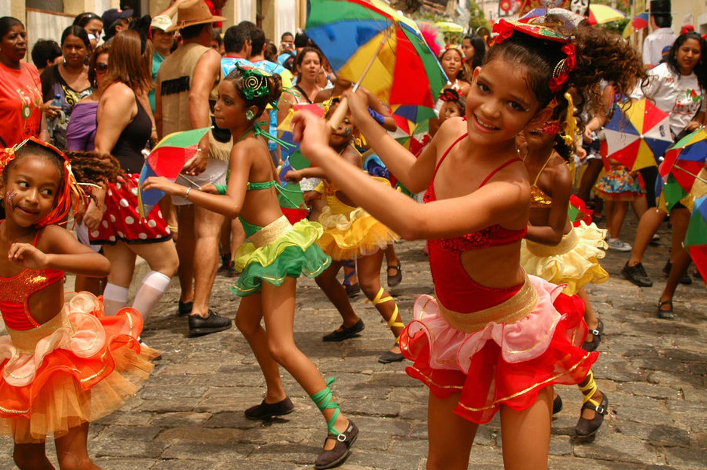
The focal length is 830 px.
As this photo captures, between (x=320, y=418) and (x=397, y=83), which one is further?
(x=320, y=418)

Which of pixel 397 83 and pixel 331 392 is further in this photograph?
pixel 331 392

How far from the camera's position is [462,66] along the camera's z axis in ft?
32.6

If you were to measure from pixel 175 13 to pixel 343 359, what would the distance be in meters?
6.34

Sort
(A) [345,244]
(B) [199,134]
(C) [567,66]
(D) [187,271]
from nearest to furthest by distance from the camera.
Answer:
(C) [567,66]
(B) [199,134]
(A) [345,244]
(D) [187,271]

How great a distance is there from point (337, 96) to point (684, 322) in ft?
11.9

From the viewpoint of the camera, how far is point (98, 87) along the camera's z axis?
251 inches

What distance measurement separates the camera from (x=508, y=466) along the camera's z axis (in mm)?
2873

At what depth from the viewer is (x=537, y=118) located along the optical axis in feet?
9.14

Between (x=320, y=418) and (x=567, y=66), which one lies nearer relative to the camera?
(x=567, y=66)

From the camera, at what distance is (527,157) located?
15.1ft

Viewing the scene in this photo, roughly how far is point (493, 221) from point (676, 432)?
110 inches

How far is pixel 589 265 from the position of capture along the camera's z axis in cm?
494

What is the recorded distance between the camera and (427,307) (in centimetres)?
335

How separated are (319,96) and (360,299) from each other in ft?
6.33

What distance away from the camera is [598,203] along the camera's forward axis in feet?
40.9

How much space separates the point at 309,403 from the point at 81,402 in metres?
1.98

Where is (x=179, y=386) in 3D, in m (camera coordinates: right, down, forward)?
(-1.14, 1.00, 5.42)

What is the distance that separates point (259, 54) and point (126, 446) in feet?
21.0

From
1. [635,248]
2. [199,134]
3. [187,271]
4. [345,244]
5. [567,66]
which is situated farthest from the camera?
[635,248]

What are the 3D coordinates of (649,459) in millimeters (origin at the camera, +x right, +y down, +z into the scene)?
(1552, 1175, 4357)

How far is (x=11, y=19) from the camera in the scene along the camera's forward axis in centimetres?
636

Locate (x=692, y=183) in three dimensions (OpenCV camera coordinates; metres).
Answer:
(2.73, -0.41, 6.70)
